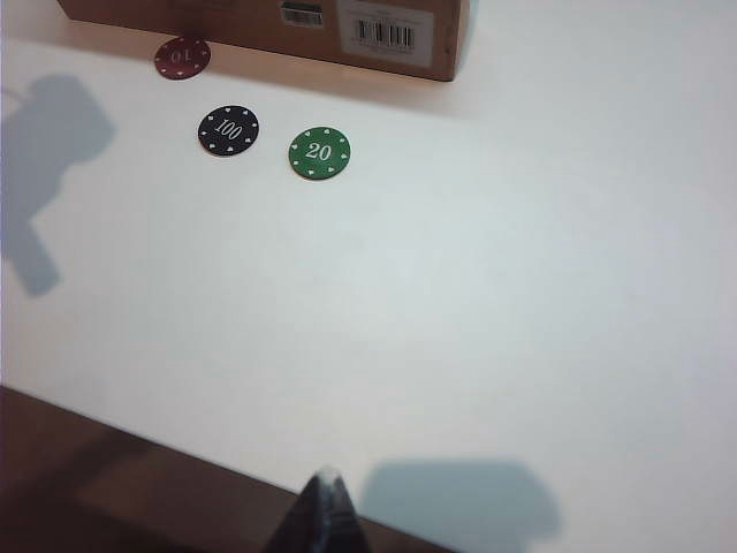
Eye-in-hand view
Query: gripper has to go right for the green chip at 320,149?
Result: no
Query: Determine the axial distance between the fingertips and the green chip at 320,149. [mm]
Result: About 256 millimeters along the axis.
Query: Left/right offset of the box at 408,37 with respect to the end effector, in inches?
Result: 0.9 inches to the right, roughly.
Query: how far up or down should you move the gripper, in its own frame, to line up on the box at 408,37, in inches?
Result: Shift 1.5 inches up.
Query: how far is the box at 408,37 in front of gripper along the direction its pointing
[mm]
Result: About 289 millimeters along the axis.
